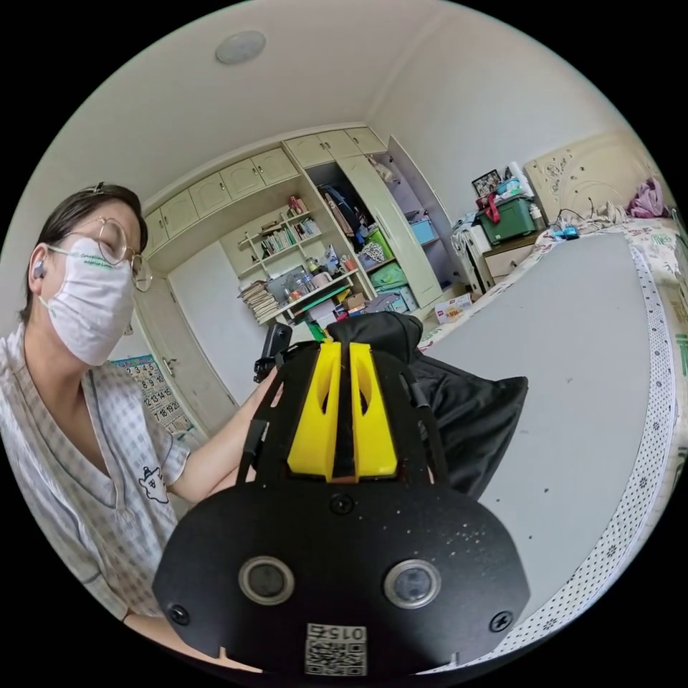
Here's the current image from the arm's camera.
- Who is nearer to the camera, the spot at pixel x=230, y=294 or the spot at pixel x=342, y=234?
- The spot at pixel x=342, y=234.
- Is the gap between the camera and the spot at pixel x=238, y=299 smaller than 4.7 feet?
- No.
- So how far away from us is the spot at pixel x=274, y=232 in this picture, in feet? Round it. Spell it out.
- Eight feet.
